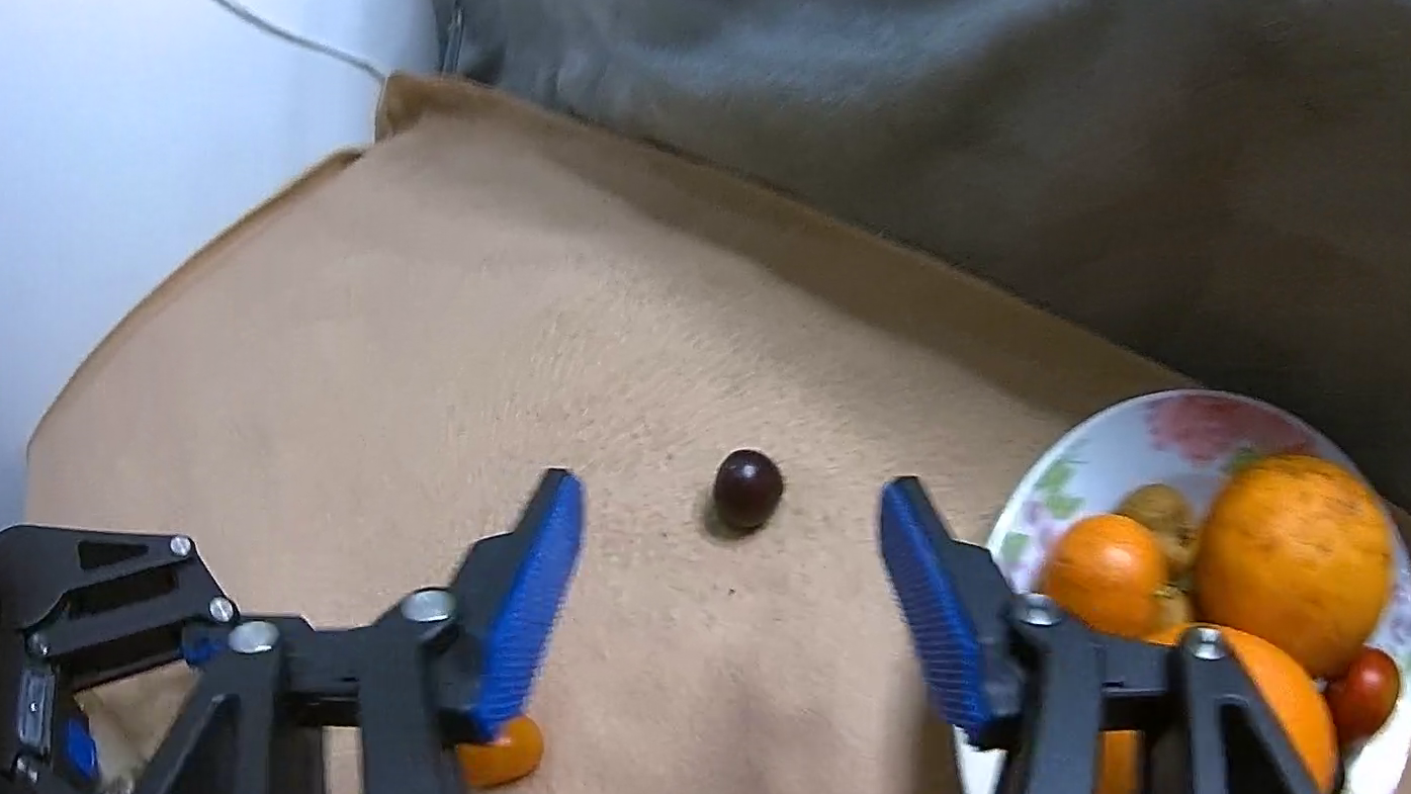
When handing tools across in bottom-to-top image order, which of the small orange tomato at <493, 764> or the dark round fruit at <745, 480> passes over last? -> the dark round fruit
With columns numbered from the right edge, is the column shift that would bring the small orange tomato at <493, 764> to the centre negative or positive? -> negative
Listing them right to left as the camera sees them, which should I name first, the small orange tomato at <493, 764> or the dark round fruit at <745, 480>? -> the dark round fruit
